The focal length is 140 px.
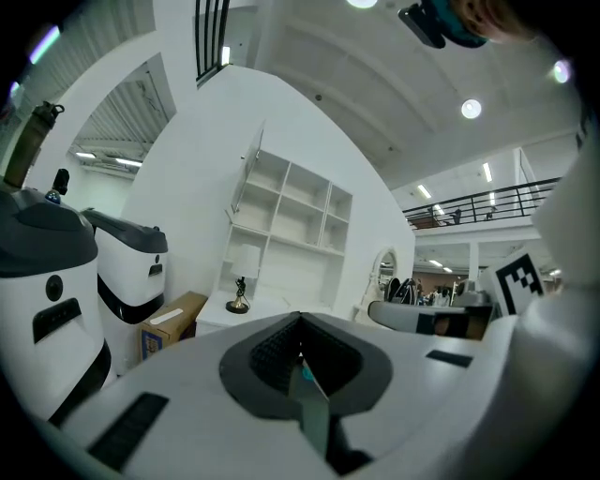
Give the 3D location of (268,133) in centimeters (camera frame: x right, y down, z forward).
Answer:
(-36.4, -122.0, 136.7)

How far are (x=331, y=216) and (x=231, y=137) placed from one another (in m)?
1.33

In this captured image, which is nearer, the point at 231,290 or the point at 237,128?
the point at 231,290

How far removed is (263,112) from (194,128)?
838 millimetres

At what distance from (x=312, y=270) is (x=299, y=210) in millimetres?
619

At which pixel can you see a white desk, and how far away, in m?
(221, 314), 0.636 m

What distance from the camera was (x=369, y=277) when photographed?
1765mm

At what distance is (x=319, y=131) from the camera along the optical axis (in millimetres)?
1656

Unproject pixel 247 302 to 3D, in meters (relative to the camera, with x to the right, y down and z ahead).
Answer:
(-0.373, 0.432, 0.905)

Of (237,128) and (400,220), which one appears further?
(400,220)

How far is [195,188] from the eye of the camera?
1.06 m

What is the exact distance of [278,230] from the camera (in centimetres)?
131.2

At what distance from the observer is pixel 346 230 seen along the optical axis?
134.0cm

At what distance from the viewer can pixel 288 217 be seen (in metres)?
1.36

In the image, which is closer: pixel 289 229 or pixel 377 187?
pixel 289 229

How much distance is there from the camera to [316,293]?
142.2 centimetres

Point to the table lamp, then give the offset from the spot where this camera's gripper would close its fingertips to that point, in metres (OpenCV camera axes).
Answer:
(241, 283), offset (-0.350, 0.197, 0.655)

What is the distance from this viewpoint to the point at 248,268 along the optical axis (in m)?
0.73

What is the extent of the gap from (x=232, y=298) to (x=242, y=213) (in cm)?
71.0
